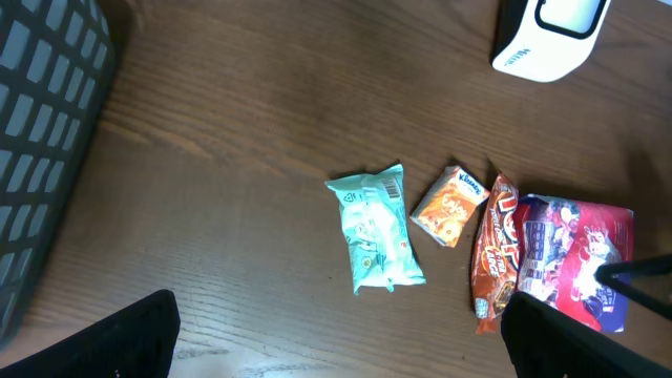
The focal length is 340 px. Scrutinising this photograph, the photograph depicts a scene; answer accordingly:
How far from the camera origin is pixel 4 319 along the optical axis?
28.1 cm

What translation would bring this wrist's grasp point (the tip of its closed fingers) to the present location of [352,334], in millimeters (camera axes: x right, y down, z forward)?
(15, 119, 265)

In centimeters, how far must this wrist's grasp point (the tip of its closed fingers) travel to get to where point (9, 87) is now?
23.2

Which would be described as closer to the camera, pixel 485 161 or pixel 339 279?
pixel 339 279

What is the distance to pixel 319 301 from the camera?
1.167 ft

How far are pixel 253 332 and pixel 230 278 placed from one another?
59mm

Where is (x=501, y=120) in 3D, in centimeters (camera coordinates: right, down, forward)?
(19.3, -8.2, 40.4)

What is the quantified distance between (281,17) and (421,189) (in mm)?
241

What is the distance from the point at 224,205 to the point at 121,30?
201 millimetres

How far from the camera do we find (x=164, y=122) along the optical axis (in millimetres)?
338

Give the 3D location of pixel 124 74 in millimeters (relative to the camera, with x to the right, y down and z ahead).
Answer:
(-212, -114, 334)

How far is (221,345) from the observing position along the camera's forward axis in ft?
1.10

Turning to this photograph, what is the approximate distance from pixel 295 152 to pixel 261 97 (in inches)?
2.67

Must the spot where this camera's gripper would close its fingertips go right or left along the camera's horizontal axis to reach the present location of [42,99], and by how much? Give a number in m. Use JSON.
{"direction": "left", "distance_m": 0.198}

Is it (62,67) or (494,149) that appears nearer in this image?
(62,67)

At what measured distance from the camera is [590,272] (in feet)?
1.11

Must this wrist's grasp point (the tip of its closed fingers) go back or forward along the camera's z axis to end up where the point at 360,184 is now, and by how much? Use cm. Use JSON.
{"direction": "forward", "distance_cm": 25.8}

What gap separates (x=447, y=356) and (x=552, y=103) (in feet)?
1.07

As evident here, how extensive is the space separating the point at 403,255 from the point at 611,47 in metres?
0.39

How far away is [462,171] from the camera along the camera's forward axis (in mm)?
356

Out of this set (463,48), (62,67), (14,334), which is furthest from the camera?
(463,48)

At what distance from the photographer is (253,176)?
351 mm

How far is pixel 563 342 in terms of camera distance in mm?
71

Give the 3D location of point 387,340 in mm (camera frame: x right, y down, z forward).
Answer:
(52, 163, 366)

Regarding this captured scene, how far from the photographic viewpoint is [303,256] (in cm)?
35.6

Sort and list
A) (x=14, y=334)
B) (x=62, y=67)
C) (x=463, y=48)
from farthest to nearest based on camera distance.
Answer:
(x=463, y=48) → (x=14, y=334) → (x=62, y=67)
